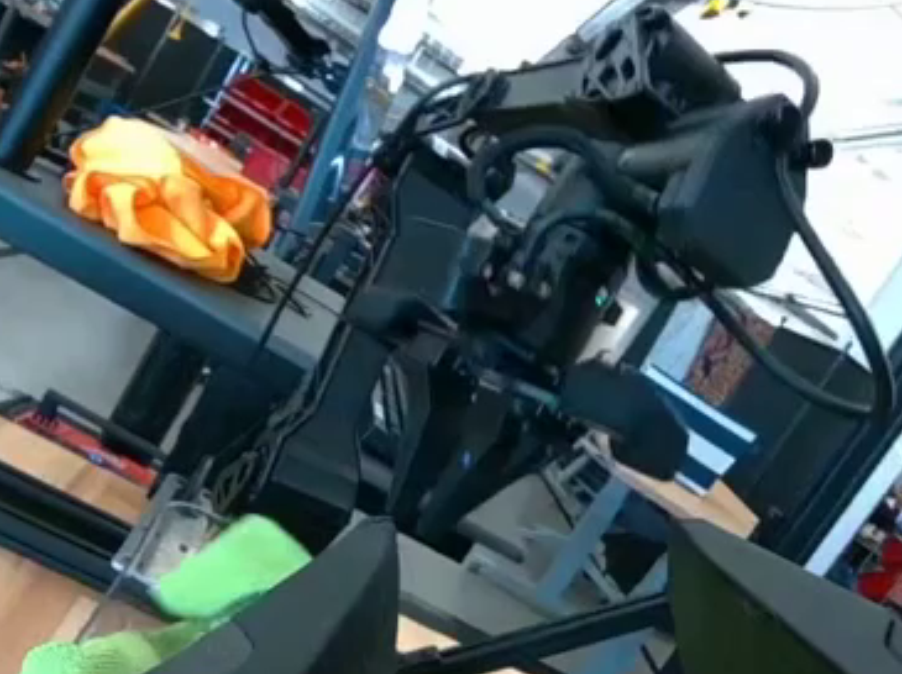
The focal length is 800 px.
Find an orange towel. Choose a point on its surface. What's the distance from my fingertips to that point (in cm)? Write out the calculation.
Where the fingertips would meet: at (538, 552), depth ≈ 11.0 cm
Orange towel: at (156, 186), depth ≈ 88.5 cm
Ahead = object depth - fingertip depth = 88.5 - 11.0 = 77.5 cm
Right of the fingertips ≈ -35.1 cm
Down from the fingertips ≈ -27.0 cm
Distance = sqrt(ahead^2 + right^2 + down^2) = sqrt(77.5^2 + (-35.1)^2 + (-27.0)^2) = 89.3 cm
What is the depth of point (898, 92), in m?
3.844
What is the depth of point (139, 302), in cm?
86.8
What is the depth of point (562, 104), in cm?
44.1
